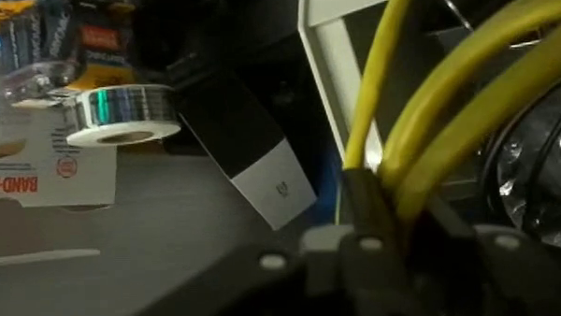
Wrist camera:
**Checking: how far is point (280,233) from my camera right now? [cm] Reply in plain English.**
The camera sees point (280,233) at a depth of 57.8 centimeters.

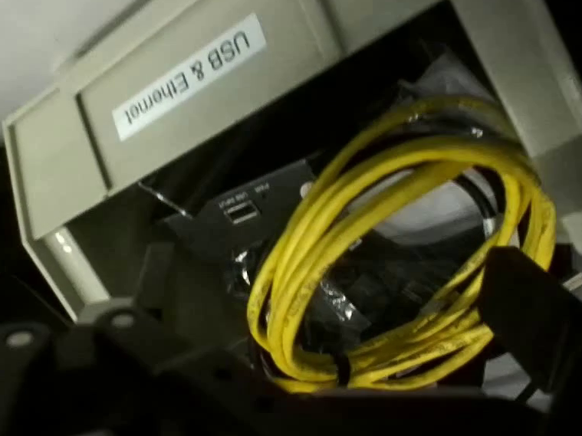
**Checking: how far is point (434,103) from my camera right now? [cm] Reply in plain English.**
The camera sees point (434,103) at a depth of 21.6 centimeters.

